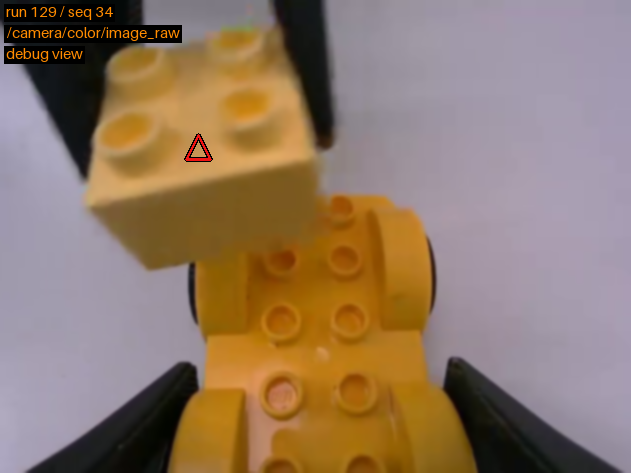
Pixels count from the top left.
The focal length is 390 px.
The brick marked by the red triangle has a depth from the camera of 0.054 m.
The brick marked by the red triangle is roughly 0.031 m across.
